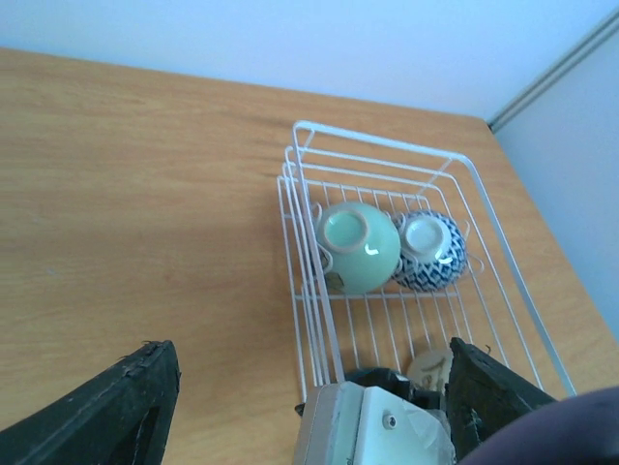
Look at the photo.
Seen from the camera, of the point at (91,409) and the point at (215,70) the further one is the point at (215,70).
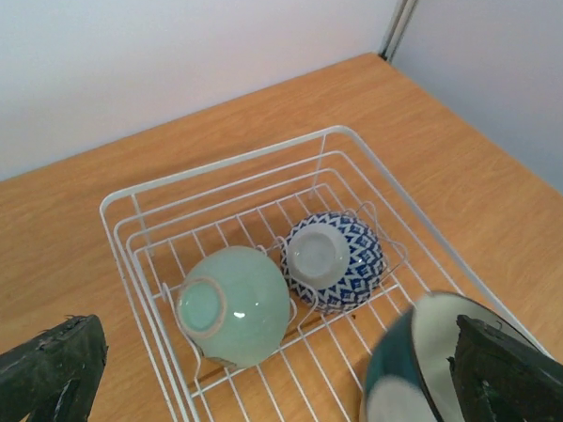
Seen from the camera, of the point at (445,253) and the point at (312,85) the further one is the point at (312,85).
